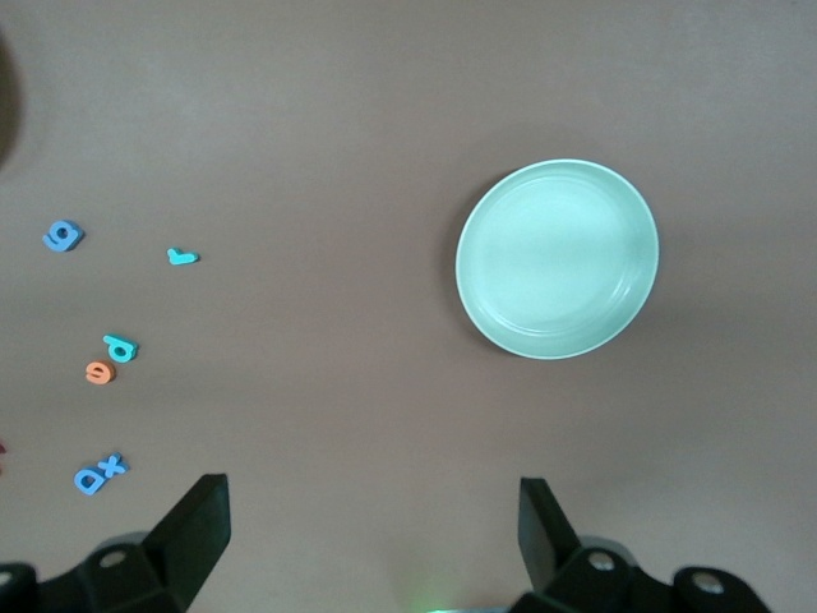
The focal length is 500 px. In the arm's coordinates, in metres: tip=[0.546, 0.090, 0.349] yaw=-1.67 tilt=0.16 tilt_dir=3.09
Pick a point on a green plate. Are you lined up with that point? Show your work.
Green plate: pixel (557, 252)
Where the gripper would land: (394, 273)
Gap right in the image ≈ 0.165 m
Gap up in the image ≈ 0.020 m
Image right, in the arm's axes = (cos(yaw), sin(yaw)) = (cos(-1.67), sin(-1.67)) = (-0.099, -0.995)
Image up, in the arm's axes = (-sin(yaw), cos(yaw)) = (0.995, -0.099)
Move = gap right × image right + gap up × image up = 0.165 × (-0.099, -0.995) + 0.020 × (0.995, -0.099) = (0.004, -0.166) m
New position = tip + move = (0.546, 0.090) + (0.004, -0.166) = (0.550, -0.076) m
Distance to move = √(0.004² + (-0.166)²) = 0.166 m
Lined up (within 0.02 m)? 0.166 ≥ 0.02, so no
